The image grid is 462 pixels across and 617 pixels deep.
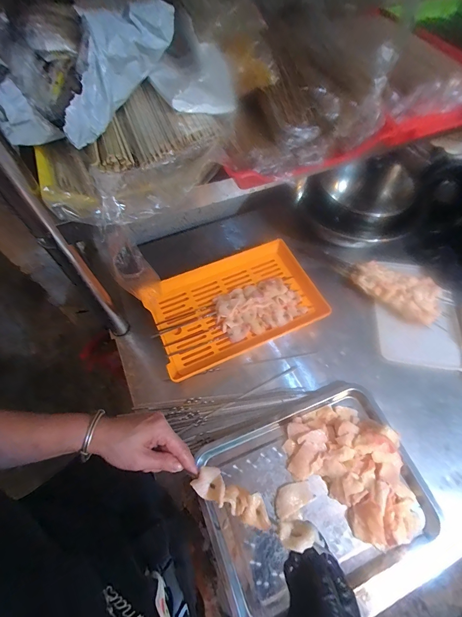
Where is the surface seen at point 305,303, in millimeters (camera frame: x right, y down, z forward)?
(161, -12, 641)

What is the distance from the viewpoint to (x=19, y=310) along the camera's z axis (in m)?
1.351

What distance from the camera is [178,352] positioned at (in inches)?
22.87

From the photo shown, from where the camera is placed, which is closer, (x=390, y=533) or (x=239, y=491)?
(x=239, y=491)

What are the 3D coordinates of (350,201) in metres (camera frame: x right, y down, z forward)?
(0.320, -0.288, 0.799)

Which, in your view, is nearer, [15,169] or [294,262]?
[15,169]

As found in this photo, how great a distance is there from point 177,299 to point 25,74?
1.369ft

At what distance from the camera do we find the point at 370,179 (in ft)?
2.478

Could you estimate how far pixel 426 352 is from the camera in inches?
23.82

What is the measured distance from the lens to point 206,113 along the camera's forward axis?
1.162 ft

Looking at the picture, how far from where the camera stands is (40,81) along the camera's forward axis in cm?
30.2

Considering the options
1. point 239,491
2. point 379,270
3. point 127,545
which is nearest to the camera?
point 127,545

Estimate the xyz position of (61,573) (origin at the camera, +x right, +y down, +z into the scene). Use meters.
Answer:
(-0.153, 0.240, 0.269)

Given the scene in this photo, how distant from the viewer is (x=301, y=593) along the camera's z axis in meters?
0.307

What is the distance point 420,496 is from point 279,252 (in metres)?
0.524

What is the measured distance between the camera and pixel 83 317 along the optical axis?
1017 mm

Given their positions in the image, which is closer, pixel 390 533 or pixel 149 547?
pixel 149 547

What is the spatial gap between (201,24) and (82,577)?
1.852 feet

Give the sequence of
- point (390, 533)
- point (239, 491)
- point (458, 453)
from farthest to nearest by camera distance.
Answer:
1. point (458, 453)
2. point (390, 533)
3. point (239, 491)

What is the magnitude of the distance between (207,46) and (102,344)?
85.4 cm

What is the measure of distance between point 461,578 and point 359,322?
113.7 cm

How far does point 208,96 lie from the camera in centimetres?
34.5

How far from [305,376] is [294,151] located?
1.303 feet
